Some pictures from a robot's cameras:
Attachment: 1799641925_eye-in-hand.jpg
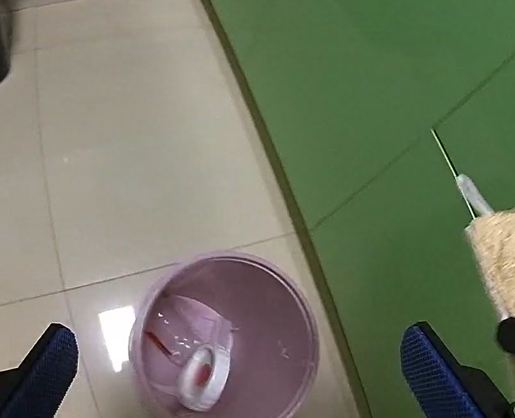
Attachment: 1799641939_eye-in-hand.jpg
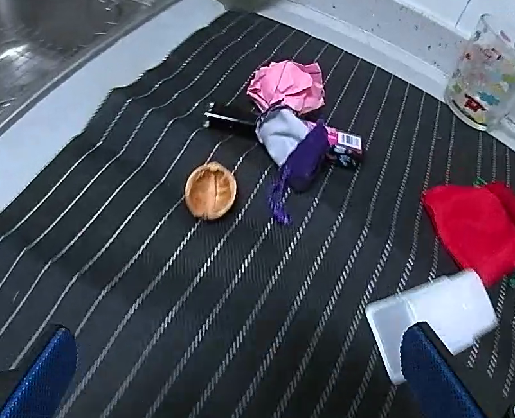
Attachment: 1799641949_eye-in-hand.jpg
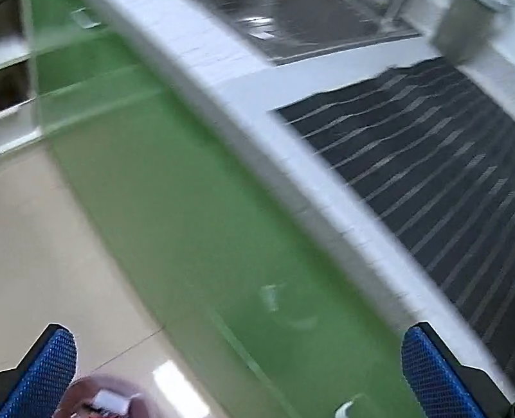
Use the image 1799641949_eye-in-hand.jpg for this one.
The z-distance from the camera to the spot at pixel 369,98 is 17.1 inches.
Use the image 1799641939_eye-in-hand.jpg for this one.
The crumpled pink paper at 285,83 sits 11.9 inches from the camera.
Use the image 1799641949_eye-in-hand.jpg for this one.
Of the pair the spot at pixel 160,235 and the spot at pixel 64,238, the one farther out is the spot at pixel 64,238.
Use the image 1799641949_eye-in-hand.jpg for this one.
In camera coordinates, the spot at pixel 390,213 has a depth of 13.1 inches.
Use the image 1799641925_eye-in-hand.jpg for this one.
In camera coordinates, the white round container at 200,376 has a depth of 20.4 inches.
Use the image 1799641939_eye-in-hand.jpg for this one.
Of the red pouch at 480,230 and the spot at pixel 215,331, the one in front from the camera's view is the spot at pixel 215,331.
